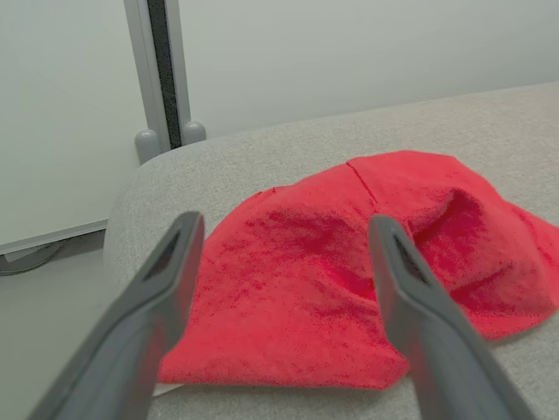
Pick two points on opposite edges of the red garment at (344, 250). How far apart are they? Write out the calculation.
Actual size ≈ 10.9 cm
Edge pixels: (317, 173), (393, 384)
Size in pixels = sqrt((393 - 317)^2 + (384 - 173)^2) = 224 px
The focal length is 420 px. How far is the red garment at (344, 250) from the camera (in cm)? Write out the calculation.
Depth = focal length * actual size / size in pixels = 420 * 10.9 / 224 = 20.4 cm
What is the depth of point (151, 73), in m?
0.660
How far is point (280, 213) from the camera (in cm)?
21.8
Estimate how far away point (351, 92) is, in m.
0.828
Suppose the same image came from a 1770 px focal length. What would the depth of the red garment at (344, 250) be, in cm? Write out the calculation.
Depth = focal length * actual size / size in pixels = 1770 * 10.9 / 224 = 86.1 cm
